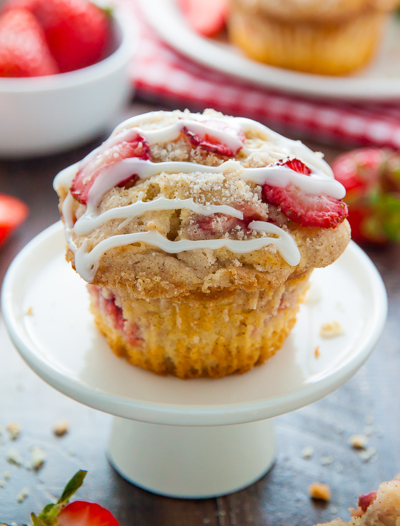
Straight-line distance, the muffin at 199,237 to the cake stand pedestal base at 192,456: 74 mm.
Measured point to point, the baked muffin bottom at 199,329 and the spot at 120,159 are 53 mm apart.
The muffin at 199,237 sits 252 mm from the camera.
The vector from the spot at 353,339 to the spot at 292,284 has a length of 28 mm.
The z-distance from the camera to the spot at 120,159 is 263 mm.
